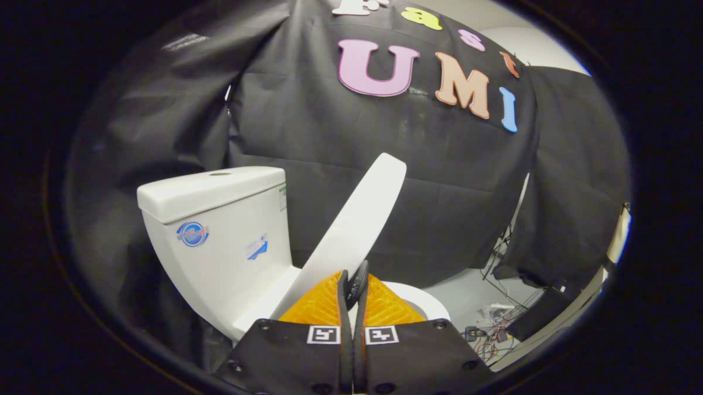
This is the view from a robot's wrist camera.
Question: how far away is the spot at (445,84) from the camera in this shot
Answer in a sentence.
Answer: From the lens, the spot at (445,84) is about 22.6 inches away.

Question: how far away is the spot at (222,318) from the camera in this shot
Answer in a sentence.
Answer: From the lens, the spot at (222,318) is about 8.3 inches away.

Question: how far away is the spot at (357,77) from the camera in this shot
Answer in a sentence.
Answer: From the lens, the spot at (357,77) is about 22.1 inches away.

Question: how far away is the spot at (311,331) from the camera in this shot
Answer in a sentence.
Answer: From the lens, the spot at (311,331) is about 2.4 inches away.

